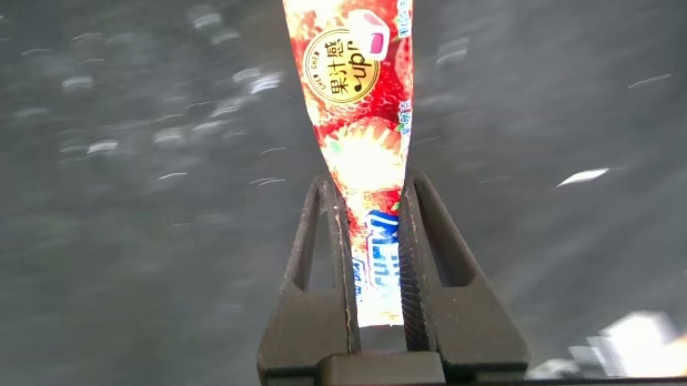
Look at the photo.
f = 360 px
The spot at column 145, row 275 and the red strawberry-print snack packet at column 355, row 92: which is further from the camera? Answer: The spot at column 145, row 275
camera to the spot at column 107, row 194 distance pls Answer: ~0.166 meters
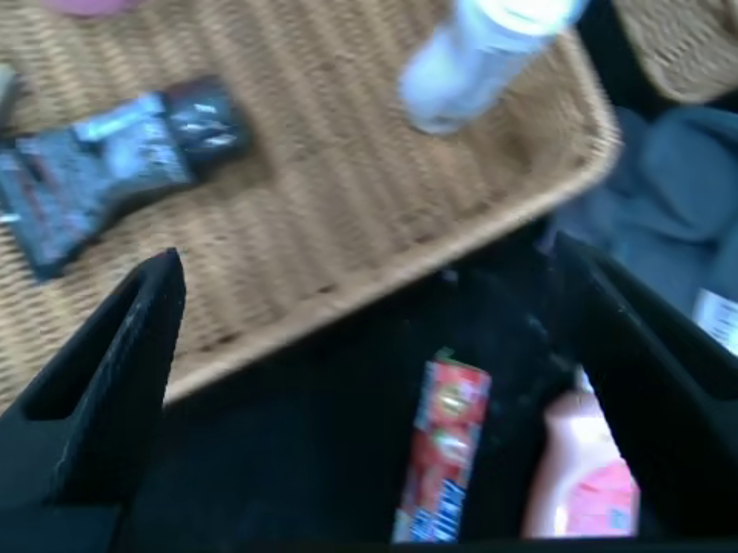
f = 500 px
The spot at column 114, row 97 and the spot at column 523, row 307: which is further from the camera? Answer: The spot at column 523, row 307
camera to the HI-CHEW stick at column 448, row 452 distance pls Answer: ~0.275 meters
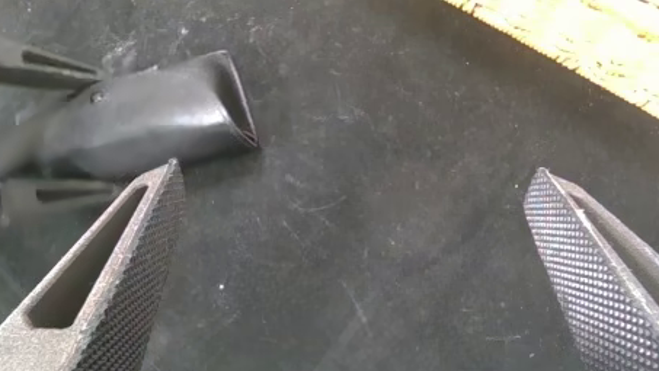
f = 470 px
The spot at column 120, row 330 and the spot at column 546, row 157: which is further from the camera? Answer: The spot at column 546, row 157
camera to the pouch at column 149, row 105 distance pls Answer: ~0.283 meters
